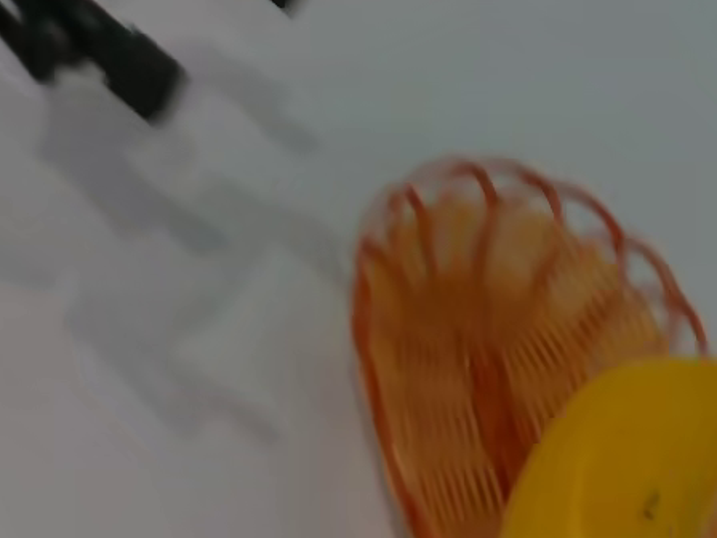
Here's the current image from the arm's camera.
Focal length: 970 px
The depth at the basket near (490,337) is 13.3 inches.
Measured from the camera, the spot at (384,436) is 11.2 inches away.
From the look of it, the spot at (468,404) is 12.7 inches from the camera.
